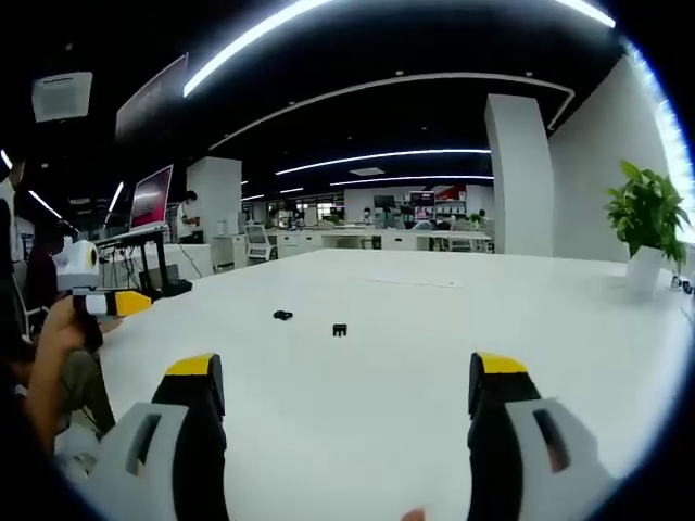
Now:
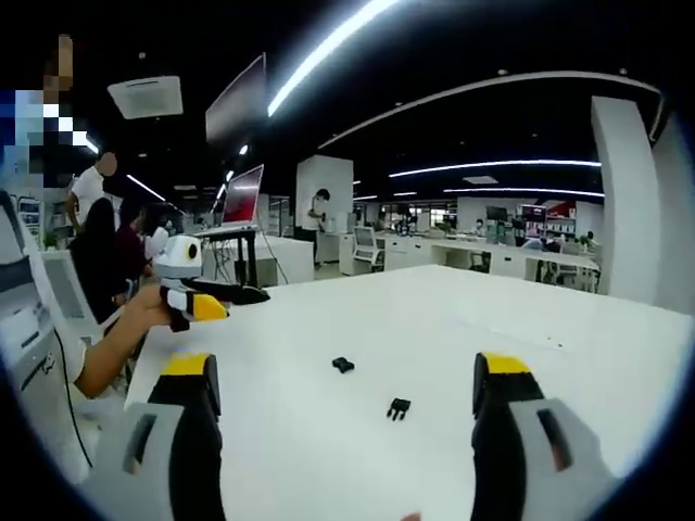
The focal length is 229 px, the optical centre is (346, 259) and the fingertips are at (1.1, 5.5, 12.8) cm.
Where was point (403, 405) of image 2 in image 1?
[342, 327]
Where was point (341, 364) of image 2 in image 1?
[281, 315]
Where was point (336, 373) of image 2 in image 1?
[278, 324]
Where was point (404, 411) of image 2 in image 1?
[345, 330]
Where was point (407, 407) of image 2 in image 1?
[346, 328]
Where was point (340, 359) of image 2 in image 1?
[279, 312]
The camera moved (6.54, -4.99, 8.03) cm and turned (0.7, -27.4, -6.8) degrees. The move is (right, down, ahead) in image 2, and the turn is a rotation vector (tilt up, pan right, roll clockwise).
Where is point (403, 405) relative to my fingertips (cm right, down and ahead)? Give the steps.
Same point in image 1: (342, 327)
Lens distortion: too large to triangulate
Depth by eye ≈ 20.9 cm
Right of the camera ≈ 6.2 cm
Down from the camera ≈ 16.1 cm
Offset = (right, down, depth) − fingertips = (6.2, 16.1, 20.9) − (1.1, 5.5, 12.8) = (5.1, 10.6, 8.1) cm
Between the fingers? no
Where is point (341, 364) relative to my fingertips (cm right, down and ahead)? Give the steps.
Same point in image 1: (281, 315)
Lens distortion: too large to triangulate
Depth by eye ≈ 29.5 cm
Right of the camera ≈ -0.7 cm
Down from the camera ≈ 14.6 cm
Offset = (right, down, depth) − fingertips = (-0.7, 14.6, 29.5) − (1.1, 5.5, 12.8) = (-1.8, 9.1, 16.7) cm
Between the fingers? no
